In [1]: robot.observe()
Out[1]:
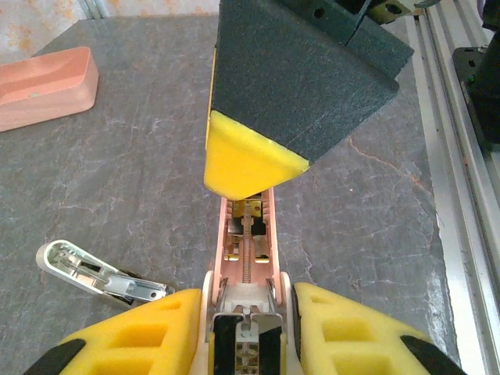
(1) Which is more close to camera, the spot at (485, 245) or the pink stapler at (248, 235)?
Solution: pink stapler at (248, 235)
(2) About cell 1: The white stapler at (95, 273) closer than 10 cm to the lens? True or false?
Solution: false
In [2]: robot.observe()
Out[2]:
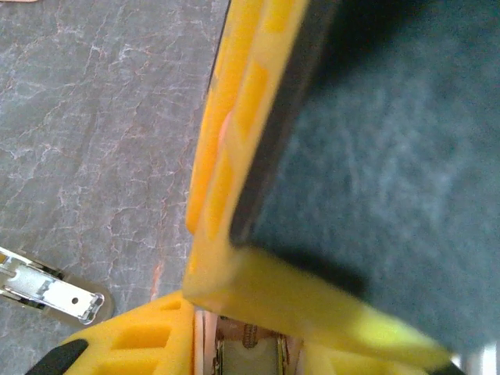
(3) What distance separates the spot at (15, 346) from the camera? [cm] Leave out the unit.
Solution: 19
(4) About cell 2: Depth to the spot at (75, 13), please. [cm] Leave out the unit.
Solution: 33
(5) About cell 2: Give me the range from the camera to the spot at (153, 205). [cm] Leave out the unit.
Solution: 24
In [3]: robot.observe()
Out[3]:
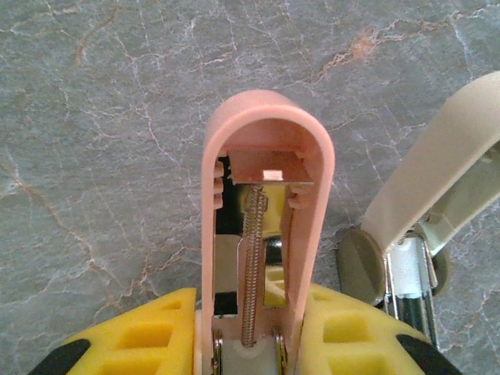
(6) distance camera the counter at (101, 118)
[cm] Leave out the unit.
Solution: 11
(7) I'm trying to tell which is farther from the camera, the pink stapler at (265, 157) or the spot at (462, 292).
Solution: spot at (462, 292)
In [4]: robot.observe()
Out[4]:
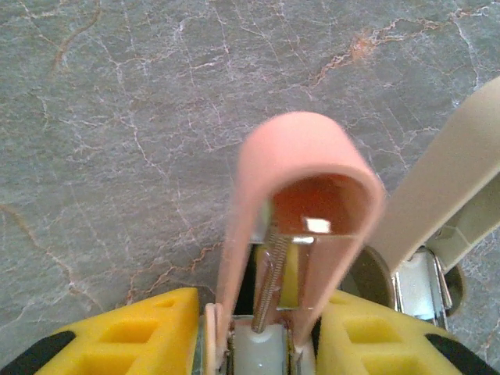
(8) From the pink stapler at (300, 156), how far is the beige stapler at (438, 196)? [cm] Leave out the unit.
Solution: 4
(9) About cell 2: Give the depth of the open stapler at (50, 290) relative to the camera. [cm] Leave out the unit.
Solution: 19
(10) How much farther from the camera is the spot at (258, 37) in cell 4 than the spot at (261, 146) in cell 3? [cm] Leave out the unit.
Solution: 7
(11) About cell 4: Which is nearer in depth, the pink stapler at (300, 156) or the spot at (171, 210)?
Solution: pink stapler at (300, 156)
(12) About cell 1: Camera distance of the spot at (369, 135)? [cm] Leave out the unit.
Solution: 35
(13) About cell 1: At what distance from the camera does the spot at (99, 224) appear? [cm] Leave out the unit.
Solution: 32
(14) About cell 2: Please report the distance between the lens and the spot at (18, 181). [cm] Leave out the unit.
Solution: 24
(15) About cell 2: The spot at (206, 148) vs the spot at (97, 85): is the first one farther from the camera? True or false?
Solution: false
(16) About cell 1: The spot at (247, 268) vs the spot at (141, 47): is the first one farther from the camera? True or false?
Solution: false
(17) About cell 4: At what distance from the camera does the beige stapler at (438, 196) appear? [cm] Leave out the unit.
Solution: 7
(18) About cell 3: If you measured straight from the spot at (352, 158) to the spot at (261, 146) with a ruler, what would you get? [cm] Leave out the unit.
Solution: 8
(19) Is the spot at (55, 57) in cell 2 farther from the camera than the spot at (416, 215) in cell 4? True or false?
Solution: true
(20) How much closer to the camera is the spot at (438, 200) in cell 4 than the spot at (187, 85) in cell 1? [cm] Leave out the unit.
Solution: 40
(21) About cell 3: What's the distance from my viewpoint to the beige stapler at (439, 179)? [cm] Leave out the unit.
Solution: 7
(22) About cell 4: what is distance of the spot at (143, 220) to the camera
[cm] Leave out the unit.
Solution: 10
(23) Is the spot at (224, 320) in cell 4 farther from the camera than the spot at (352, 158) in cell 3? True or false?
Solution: false
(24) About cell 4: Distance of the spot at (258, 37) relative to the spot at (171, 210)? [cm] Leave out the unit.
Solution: 8
